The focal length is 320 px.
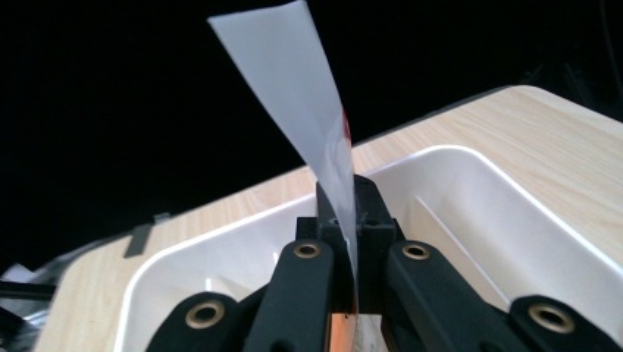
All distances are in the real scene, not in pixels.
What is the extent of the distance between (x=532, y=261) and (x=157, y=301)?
23.0 cm

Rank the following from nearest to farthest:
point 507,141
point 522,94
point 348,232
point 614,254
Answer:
point 348,232, point 614,254, point 507,141, point 522,94

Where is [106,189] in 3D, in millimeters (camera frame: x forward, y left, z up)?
(1013, 653, -45)

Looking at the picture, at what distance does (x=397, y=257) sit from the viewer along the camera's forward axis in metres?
0.069

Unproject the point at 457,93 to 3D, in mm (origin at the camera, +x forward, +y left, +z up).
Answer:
(1134, -523, 295)

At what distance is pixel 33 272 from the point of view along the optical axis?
1.147m

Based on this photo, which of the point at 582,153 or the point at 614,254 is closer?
the point at 614,254

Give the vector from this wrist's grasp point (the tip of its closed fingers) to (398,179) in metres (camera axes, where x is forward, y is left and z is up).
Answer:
(0.115, -0.054, 0.004)

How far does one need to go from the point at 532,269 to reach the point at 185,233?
319mm

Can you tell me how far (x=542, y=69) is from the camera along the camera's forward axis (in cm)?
112.3

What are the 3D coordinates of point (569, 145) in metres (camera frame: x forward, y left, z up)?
(0.314, -0.256, 0.030)

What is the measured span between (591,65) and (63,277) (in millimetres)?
1430

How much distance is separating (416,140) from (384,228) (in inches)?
12.79

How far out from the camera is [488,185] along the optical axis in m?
0.201

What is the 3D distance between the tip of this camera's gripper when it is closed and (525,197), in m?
0.125

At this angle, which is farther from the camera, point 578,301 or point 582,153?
point 582,153

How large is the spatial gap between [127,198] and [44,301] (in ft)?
1.619

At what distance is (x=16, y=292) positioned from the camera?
105.3cm

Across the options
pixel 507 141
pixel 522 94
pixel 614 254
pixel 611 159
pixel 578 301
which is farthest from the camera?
pixel 522 94

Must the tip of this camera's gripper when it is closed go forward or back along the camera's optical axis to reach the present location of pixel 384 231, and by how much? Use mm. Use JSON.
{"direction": "back", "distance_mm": 35}

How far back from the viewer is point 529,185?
29.1 centimetres

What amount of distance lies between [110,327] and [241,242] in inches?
6.97

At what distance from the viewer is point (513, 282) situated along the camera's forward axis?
0.203m

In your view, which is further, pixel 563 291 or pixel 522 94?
pixel 522 94

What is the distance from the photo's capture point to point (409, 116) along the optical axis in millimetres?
1141

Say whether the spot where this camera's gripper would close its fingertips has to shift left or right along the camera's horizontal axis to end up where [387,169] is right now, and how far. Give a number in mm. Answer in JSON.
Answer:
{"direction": "right", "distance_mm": 43}

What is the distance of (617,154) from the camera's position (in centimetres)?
29.2
